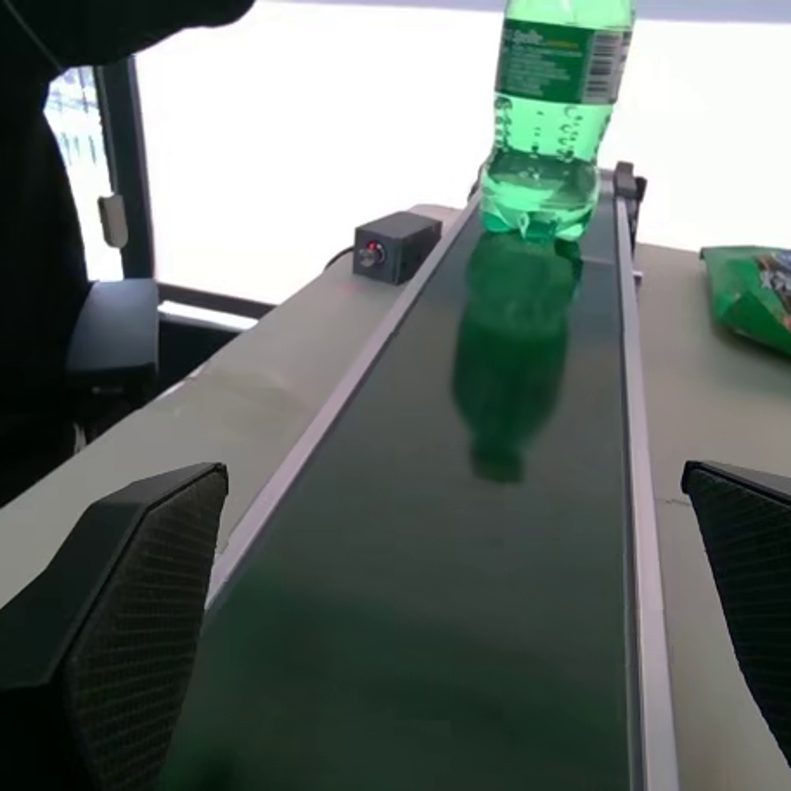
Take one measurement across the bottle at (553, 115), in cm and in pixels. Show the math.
Actual size ≈ 5.7 cm
Opposite edges: (495, 107), (608, 123)
Size in pixels = √((608 - 495)² + (123 - 107)²) = 114 px
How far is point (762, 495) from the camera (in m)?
0.082
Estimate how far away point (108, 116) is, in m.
0.947
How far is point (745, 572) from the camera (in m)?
0.087
